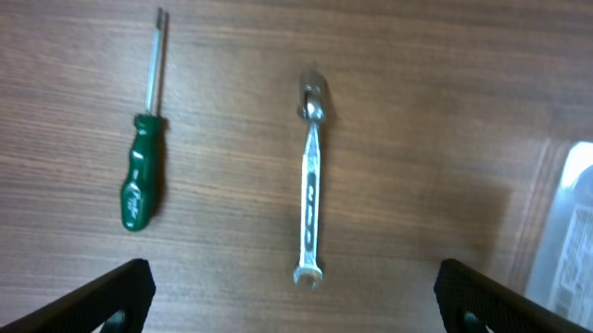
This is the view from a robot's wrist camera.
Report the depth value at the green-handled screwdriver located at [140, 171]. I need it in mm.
183 mm or so.
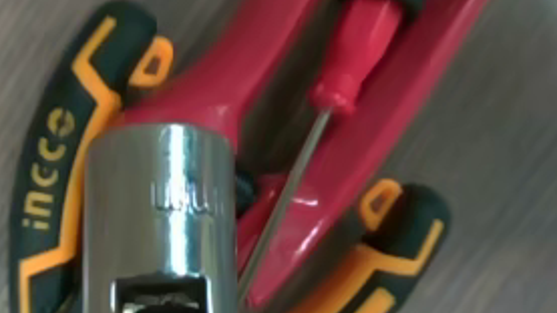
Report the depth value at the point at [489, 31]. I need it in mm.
168 mm or so.
